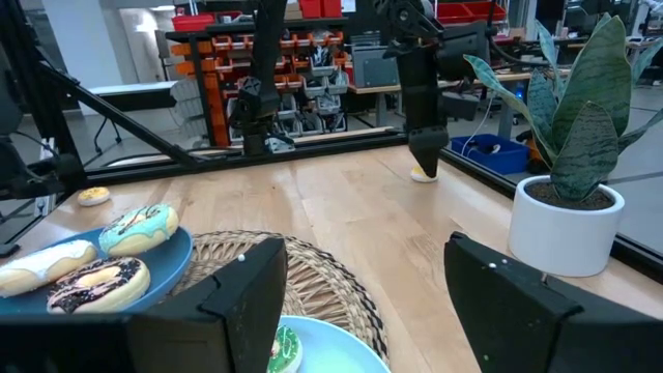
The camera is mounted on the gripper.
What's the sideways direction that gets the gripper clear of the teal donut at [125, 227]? right
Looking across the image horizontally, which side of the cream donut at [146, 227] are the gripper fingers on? right
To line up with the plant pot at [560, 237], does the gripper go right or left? right
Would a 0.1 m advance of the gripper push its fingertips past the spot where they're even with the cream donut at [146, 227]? nope
